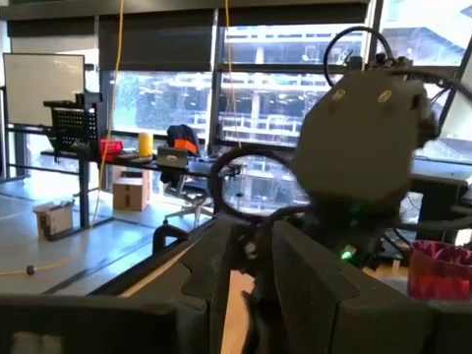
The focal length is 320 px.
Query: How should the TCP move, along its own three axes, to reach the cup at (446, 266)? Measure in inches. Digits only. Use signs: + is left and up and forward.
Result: [-11.0, -7.4, 9.7]
